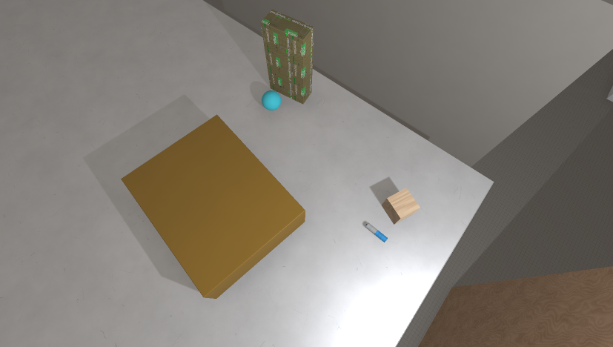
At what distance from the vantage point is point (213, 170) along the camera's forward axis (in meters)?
0.533

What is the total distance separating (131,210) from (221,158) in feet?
0.696

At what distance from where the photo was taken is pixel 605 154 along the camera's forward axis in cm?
147.8

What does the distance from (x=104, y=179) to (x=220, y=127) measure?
0.266 metres

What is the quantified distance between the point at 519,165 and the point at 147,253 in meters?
1.594

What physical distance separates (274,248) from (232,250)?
9.7 centimetres

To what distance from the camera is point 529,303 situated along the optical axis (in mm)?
736

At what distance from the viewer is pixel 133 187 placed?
0.519 metres

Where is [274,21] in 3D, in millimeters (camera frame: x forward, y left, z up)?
(536, 57, 269)

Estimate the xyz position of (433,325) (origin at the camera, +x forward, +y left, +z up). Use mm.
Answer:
(1136, -474, -568)

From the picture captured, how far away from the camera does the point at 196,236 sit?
0.486 meters

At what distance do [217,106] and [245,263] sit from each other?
1.210 feet

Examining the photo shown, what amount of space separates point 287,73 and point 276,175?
0.209 meters

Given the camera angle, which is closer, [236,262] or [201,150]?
[236,262]

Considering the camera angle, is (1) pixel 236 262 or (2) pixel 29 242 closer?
(1) pixel 236 262

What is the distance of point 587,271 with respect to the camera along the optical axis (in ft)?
2.101

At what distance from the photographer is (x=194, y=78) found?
71.0 cm

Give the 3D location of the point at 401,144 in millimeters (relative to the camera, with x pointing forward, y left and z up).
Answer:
(645, -201, 62)

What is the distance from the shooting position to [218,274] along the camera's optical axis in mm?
463

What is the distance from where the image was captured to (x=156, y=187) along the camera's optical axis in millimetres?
519

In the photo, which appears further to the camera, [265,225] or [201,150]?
[201,150]
